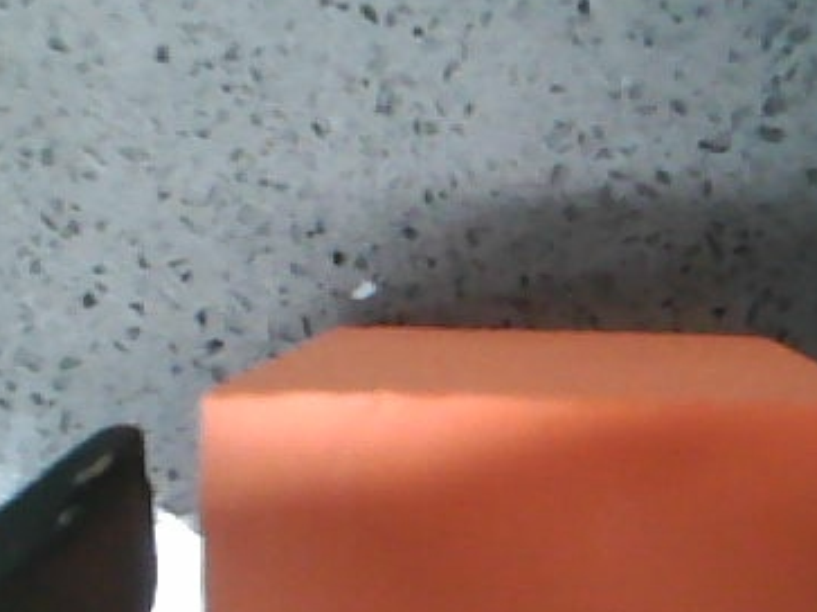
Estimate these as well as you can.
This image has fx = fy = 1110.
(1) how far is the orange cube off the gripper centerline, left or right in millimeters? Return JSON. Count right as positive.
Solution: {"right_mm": -4}
